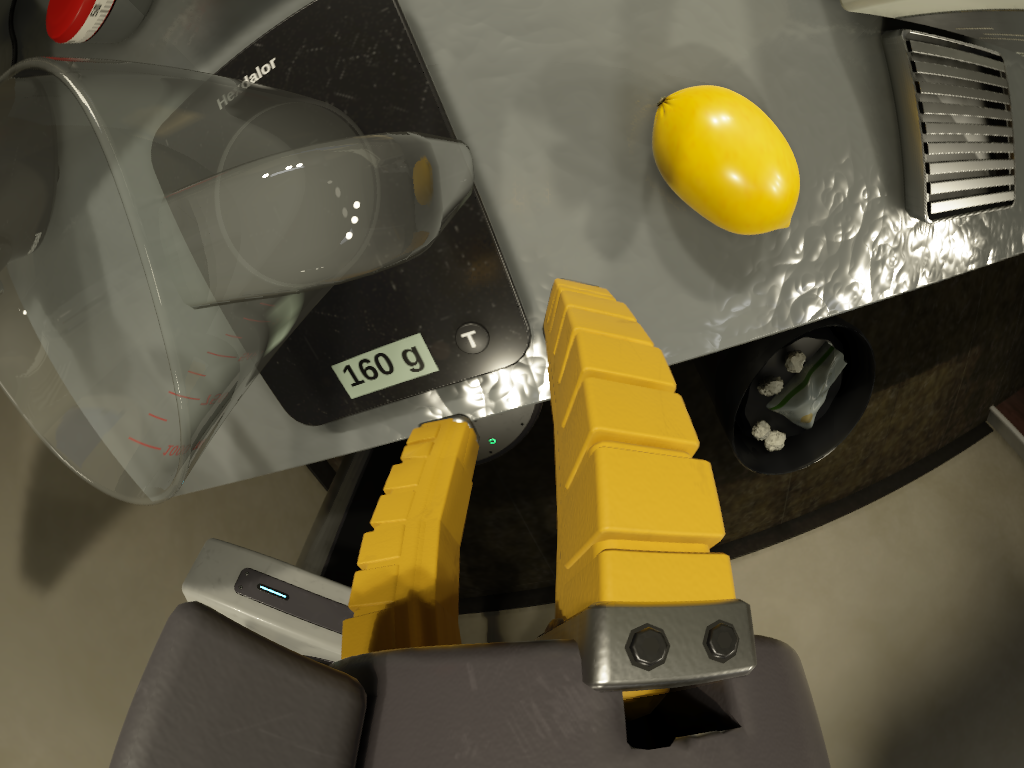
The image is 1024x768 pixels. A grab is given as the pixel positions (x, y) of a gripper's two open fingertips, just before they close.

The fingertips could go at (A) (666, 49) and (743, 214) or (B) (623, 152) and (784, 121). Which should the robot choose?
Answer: B

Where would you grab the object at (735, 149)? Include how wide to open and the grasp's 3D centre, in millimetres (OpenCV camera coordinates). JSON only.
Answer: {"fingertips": [[686, 65], [742, 248]], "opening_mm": 90, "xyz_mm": [92, -100, 147]}

